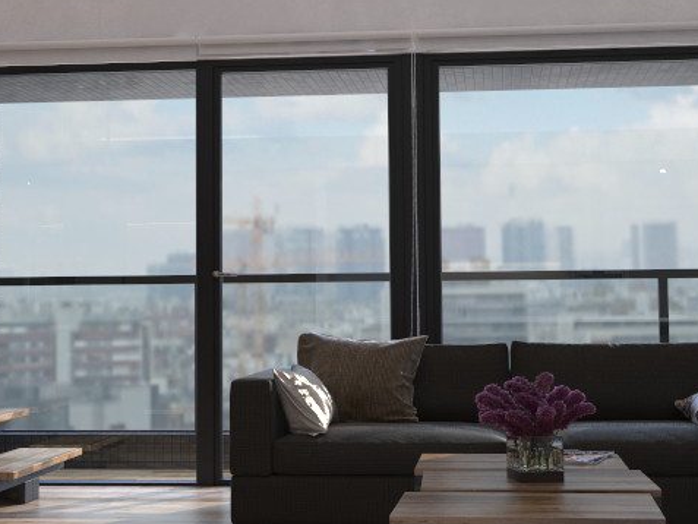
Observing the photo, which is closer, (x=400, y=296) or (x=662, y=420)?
(x=662, y=420)

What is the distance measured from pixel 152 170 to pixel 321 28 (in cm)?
107

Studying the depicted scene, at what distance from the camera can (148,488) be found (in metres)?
6.19

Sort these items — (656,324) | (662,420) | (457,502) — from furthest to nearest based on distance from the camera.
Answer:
(656,324) → (662,420) → (457,502)

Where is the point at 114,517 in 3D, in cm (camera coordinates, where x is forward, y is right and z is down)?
(536, -96, 104)

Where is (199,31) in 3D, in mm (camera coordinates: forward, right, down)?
(6251, -722, -1115)

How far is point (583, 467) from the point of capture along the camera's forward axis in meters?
3.99

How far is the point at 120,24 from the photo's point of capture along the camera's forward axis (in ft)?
20.7

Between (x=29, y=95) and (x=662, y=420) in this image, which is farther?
(x=29, y=95)

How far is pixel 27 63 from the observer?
633 cm

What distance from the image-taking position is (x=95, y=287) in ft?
20.8

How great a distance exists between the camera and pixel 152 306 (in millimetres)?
6304

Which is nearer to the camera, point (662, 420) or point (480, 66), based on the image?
point (662, 420)

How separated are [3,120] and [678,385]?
11.3 feet

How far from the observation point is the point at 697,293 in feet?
19.8

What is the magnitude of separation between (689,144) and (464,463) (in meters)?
2.58

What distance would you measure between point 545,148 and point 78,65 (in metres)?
2.31

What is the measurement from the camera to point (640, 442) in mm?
4778

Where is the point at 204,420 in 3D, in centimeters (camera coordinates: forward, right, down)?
(624, -69, 76)

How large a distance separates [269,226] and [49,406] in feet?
4.55

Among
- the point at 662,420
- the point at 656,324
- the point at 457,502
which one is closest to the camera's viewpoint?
the point at 457,502

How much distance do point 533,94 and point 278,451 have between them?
226cm

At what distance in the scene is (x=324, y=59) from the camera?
6228mm
